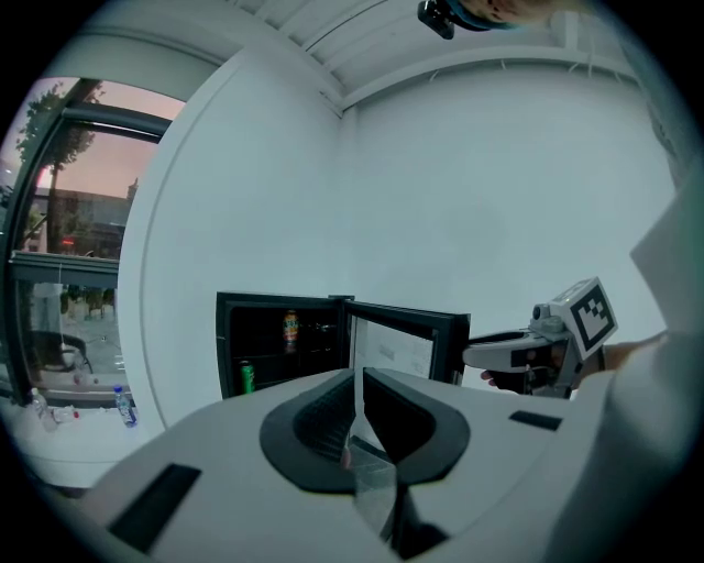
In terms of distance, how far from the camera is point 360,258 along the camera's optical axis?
3.120 feet

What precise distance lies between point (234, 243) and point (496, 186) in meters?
1.20

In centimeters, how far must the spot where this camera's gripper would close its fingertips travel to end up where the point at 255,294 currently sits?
38.1

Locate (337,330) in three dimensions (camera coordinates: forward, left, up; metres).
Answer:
(0.523, 0.054, -0.152)

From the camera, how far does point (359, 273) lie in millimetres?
949

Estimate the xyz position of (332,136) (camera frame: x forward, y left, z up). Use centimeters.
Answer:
(105.4, 16.7, 116.0)

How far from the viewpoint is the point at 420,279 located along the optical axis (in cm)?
74.7

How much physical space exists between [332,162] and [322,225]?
0.54 m

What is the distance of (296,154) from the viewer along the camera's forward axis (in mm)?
836

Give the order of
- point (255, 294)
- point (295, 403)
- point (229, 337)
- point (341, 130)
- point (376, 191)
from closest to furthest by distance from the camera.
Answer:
point (295, 403) < point (229, 337) < point (255, 294) < point (376, 191) < point (341, 130)

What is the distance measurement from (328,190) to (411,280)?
820 mm

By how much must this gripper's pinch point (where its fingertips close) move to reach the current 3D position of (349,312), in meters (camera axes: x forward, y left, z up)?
(0.388, 0.022, -0.036)

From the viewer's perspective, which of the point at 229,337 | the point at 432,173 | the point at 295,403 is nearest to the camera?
the point at 295,403

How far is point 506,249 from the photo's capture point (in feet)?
1.75

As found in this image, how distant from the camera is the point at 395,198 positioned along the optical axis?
2.781ft

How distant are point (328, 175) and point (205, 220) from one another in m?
0.84

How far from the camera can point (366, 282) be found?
91.6cm

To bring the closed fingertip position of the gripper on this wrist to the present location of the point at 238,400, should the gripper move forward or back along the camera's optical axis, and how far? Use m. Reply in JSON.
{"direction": "back", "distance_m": 0.054}

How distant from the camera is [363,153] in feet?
3.28

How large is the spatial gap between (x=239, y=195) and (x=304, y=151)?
549 millimetres

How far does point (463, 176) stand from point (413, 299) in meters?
0.66

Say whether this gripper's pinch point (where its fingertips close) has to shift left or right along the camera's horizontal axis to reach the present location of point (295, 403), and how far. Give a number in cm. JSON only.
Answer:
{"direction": "left", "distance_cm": 3.4}

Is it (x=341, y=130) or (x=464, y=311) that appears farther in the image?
(x=341, y=130)

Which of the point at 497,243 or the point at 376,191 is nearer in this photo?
the point at 497,243

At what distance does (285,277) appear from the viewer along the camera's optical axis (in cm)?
83.2

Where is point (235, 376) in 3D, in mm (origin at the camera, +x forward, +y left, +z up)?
(361, 321, -254)

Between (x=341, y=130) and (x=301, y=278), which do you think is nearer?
(x=301, y=278)
